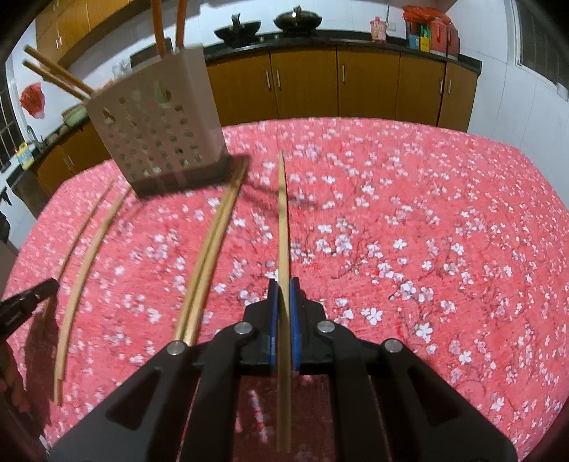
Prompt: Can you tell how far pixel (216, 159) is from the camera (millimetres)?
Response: I'd say 202 millimetres.

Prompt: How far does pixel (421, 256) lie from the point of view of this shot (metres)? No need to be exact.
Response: It's about 0.14 metres away.

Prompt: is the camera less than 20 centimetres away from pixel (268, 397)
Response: yes

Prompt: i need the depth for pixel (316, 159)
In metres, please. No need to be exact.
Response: About 0.23 metres from the camera.

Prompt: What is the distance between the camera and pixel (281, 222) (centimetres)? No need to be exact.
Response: 17 centimetres, roughly.

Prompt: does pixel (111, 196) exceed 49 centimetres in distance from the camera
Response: no

